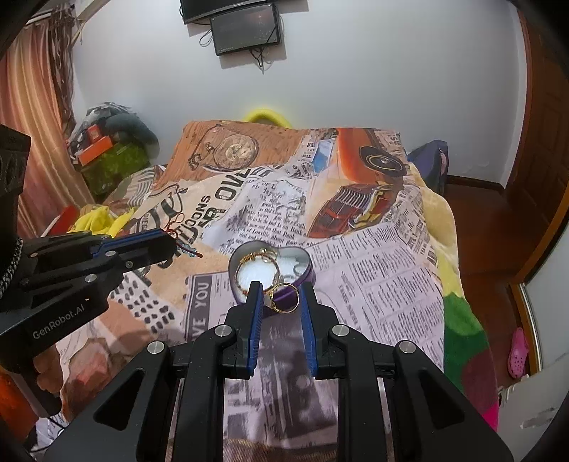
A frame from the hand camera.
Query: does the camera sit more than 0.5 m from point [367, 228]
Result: Nope
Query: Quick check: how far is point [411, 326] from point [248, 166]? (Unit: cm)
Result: Approximately 51.9 cm
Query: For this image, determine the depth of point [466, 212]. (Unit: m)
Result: Approximately 1.088 m
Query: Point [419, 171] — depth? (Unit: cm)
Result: Approximately 108.1 cm
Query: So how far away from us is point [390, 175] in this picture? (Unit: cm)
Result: Approximately 50.3 cm
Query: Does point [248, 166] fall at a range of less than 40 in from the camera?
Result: Yep
